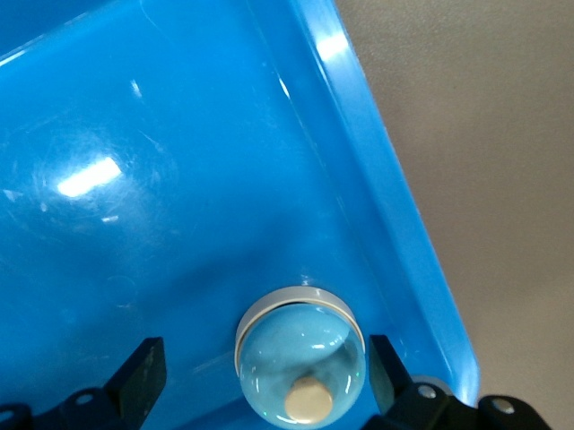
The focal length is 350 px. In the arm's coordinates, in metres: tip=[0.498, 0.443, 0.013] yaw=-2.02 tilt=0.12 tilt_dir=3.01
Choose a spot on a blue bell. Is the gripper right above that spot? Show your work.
Blue bell: pixel (300, 354)
Spot straight below the gripper: (266, 342)
Gap right in the picture: about 0.015 m
Gap up in the picture: about 0.004 m
Picture right, in the arm's axes = (cos(yaw), sin(yaw)) = (cos(-2.02), sin(-2.02)) = (-0.434, -0.901)
Picture up, in the arm's axes = (-sin(yaw), cos(yaw)) = (0.901, -0.434)
Move = gap right * picture right + gap up * picture up = 0.015 * (-0.434, -0.901) + 0.004 * (0.901, -0.434) = (-0.003, -0.015) m
Target = tip + move = (0.498, 0.443) + (-0.003, -0.015) = (0.495, 0.428) m
Distance to move = sqrt((-0.003)^2 + (-0.015)^2) = 0.015 m
Lined up (within 0.02 m)? 0.015 < 0.02, so yes
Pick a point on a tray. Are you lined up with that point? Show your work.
Tray: pixel (180, 179)
Spot straight below the gripper: (266, 342)
Gap right in the picture: about -0.037 m
Gap up in the picture: about 0.077 m
Picture right, in the arm's axes = (cos(yaw), sin(yaw)) = (cos(-2.02), sin(-2.02)) = (-0.434, -0.901)
Picture up, in the arm's axes = (-sin(yaw), cos(yaw)) = (0.901, -0.434)
Move = gap right * picture right + gap up * picture up = -0.037 * (-0.434, -0.901) + 0.077 * (0.901, -0.434) = (0.085, 0.000) m
Target = tip + move = (0.498, 0.443) + (0.085, 0.000) = (0.583, 0.443) m
Distance to move = sqrt(0.085^2 + 0.000^2) = 0.085 m
Lined up (within 0.02 m)? 0.085 >= 0.02, so no
